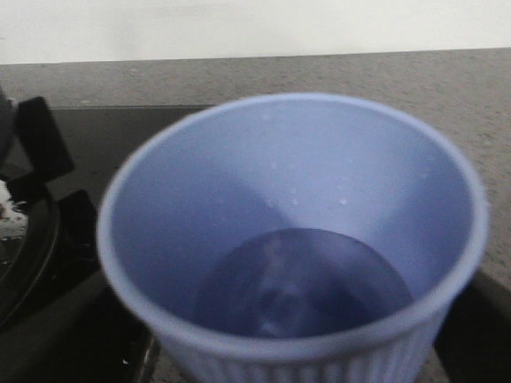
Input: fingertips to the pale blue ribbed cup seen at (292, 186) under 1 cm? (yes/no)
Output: no
